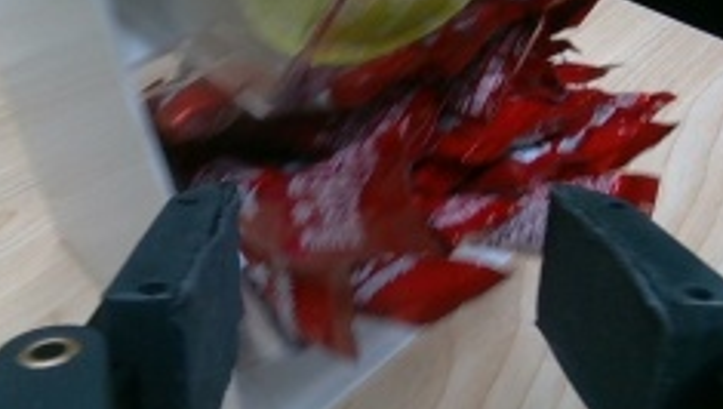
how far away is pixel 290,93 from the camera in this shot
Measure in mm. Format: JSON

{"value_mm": 115}

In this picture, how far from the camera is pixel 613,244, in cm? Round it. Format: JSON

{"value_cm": 8}

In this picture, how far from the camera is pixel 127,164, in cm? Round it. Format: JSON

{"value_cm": 15}

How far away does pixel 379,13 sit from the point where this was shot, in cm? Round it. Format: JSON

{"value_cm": 11}

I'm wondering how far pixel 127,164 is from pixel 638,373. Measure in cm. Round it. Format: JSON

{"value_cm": 11}

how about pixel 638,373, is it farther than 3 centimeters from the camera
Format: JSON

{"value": true}

